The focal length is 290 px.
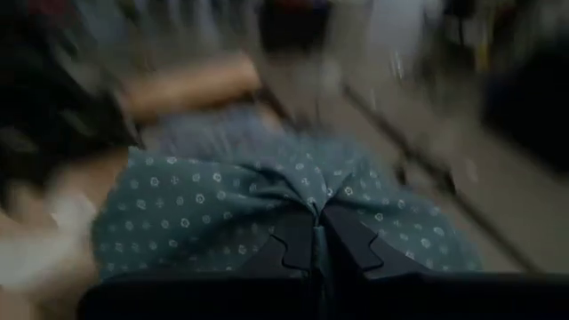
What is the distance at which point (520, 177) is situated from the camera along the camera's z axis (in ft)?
5.30

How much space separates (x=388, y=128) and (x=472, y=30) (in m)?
1.33

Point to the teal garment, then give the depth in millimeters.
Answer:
[313,206], 97 millimeters

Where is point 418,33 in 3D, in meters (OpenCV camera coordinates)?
(1.169, -1.141, 2.556)

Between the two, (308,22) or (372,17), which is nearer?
(308,22)

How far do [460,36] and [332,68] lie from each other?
1210mm

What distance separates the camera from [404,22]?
8.683 feet

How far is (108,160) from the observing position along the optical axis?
532mm

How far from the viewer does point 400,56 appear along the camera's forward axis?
2.31m

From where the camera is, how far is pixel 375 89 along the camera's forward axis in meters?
2.02

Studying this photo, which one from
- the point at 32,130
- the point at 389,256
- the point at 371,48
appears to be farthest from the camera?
the point at 371,48

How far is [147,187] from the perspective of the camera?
149 mm

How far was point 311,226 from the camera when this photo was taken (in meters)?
0.08

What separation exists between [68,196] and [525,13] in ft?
9.23

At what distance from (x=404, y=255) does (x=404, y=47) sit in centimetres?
269.9

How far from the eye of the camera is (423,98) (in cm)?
199.7

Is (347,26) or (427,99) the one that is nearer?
(427,99)

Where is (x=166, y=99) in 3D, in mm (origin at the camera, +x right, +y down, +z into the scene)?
(-265, -136, 632)
